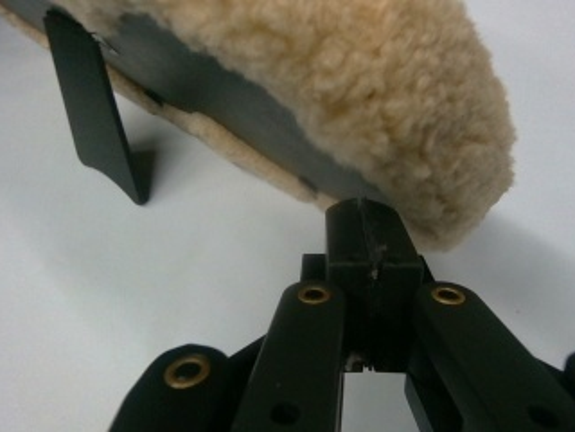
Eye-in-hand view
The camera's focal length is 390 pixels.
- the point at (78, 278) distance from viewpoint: 17.4cm.
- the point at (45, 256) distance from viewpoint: 18.2cm.
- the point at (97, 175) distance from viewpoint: 20.2cm.
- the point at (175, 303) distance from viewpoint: 16.0cm.
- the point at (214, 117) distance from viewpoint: 17.3cm.
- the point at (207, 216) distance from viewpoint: 17.9cm.
